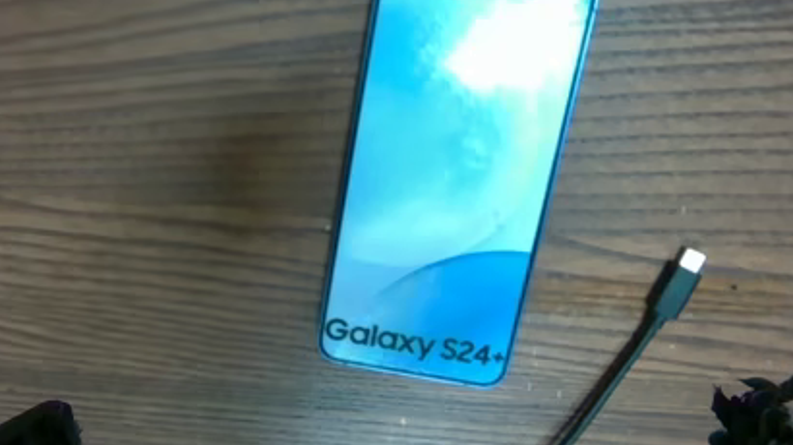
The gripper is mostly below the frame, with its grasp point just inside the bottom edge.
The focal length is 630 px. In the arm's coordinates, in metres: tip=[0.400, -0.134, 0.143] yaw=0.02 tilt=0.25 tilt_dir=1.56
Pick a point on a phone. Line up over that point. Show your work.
Phone: pixel (480, 29)
Spot straight below the gripper: (379, 228)
Error right in the image ≈ 0.034 m
Error up in the image ≈ 0.071 m
Image right, in the arm's axes = (cos(yaw), sin(yaw)) = (cos(0.02), sin(0.02)) = (1.000, 0.020)
Image up, in the arm's axes = (-sin(yaw), cos(yaw)) = (-0.020, 1.000)
Move = error right × image right + error up × image up = 0.034 × (1.000, 0.020) + 0.071 × (-0.020, 1.000) = (0.033, 0.072) m
Goal = tip + move = (0.400, -0.134) + (0.033, 0.072) = (0.433, -0.062) m
Distance to move = √(0.033² + 0.072²) = 0.079 m
Lined up already (within 0.02 m)? 0.079 ≥ 0.02, so no
